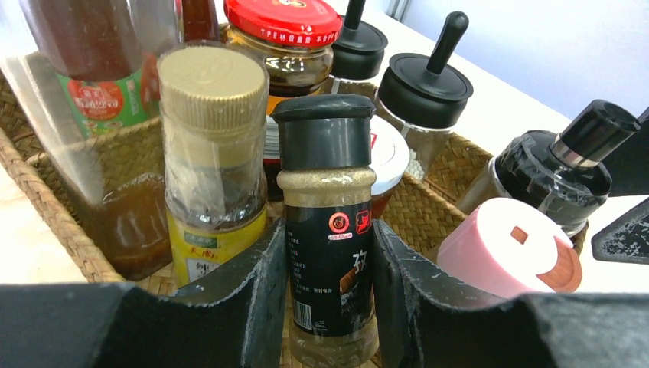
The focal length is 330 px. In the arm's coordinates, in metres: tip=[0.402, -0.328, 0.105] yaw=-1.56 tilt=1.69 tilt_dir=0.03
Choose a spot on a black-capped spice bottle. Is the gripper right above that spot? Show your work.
Black-capped spice bottle: at (327, 176)
Going straight down, the gripper lands at: (329, 227)
Offset right in the picture ≈ -0.009 m
Offset up in the picture ≈ -0.015 m, after correcting for the viewing angle (in raw pixels, the point is above the landing spot)
Picture right, in the arm's axes = (cos(yaw), sin(yaw)) = (cos(-1.56), sin(-1.56)) = (0.011, -1.000)
Picture up, in the arm's axes = (-sin(yaw), cos(yaw)) = (1.000, 0.011)
Move = offset right × picture right + offset up × picture up = -0.009 × (0.011, -1.000) + (-0.015) × (1.000, 0.011) = (-0.015, 0.009) m
New position = tip + move = (0.402, -0.328) + (-0.015, 0.009) = (0.387, -0.319) m
Length of the move = √((-0.015)² + 0.009²) = 0.017 m
Lined up (within 0.02 m)? 0.017 < 0.02, so yes
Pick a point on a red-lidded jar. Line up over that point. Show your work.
Red-lidded jar: at (287, 30)
Going straight down, the gripper lands at: (329, 227)
Offset right in the picture ≈ -0.033 m
Offset up in the picture ≈ 0.076 m
Picture right, in the arm's axes = (cos(yaw), sin(yaw)) = (cos(-1.56), sin(-1.56)) = (0.011, -1.000)
Picture up, in the arm's axes = (-sin(yaw), cos(yaw)) = (1.000, 0.011)
Move = offset right × picture right + offset up × picture up = -0.033 × (0.011, -1.000) + 0.076 × (1.000, 0.011) = (0.076, 0.034) m
New position = tip + move = (0.402, -0.328) + (0.076, 0.034) = (0.478, -0.294) m
Length of the move = √(0.076² + 0.034²) = 0.083 m
Already lined up (within 0.02 m)? 0.083 ≥ 0.02, so no
